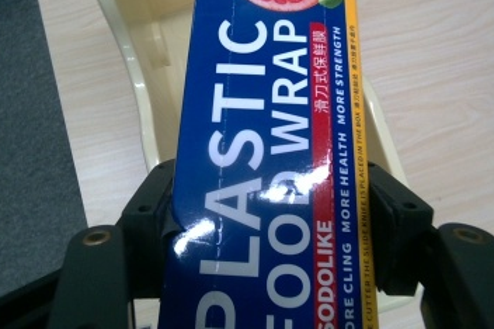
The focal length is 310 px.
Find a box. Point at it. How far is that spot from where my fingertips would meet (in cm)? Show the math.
Where the fingertips would meet: at (260, 180), depth ≈ 11.4 cm
Box: at (270, 263), depth ≈ 7.3 cm
Ahead = object depth − fingertip depth = 7.3 − 11.4 = -4.1 cm
Right of the fingertips ≈ -0.1 cm
Down from the fingertips ≈ 1.7 cm
Distance = √(ahead² + right² + down²) = √((-4.1)² + (-0.1)² + 1.7²) = 4.4 cm
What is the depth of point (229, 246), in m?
0.074
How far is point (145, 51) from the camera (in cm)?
27.6
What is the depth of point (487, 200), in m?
0.370
